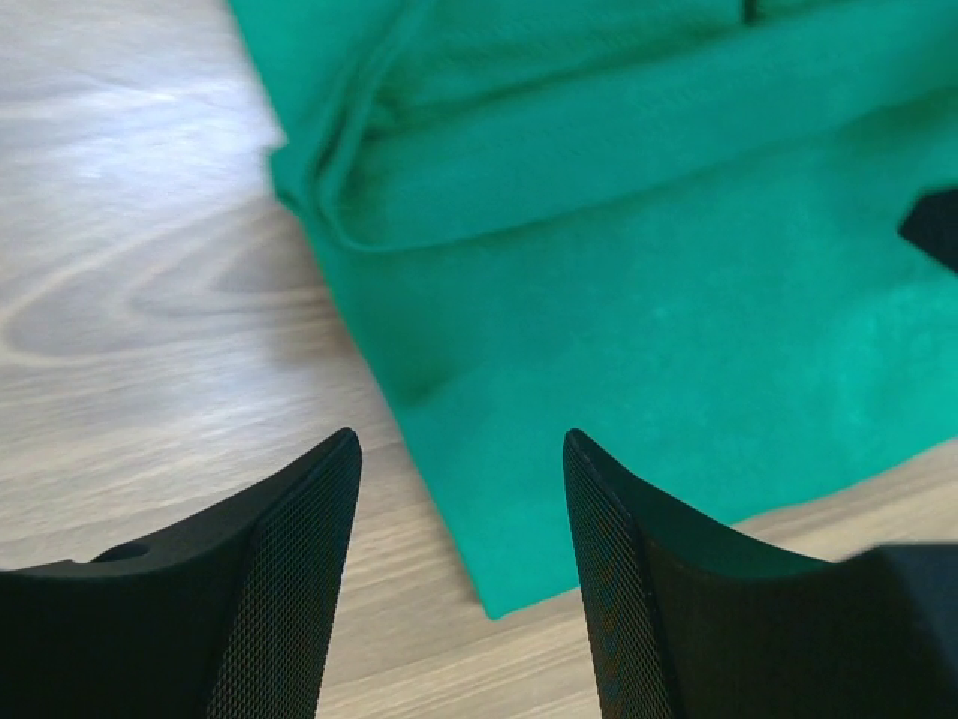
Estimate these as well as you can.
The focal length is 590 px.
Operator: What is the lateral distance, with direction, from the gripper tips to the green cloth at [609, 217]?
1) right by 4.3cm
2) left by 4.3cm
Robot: 1)
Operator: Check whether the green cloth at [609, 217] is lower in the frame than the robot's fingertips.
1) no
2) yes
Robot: 1)
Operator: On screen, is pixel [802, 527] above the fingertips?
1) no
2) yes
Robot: 1)
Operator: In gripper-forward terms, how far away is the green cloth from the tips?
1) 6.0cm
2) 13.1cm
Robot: 1)
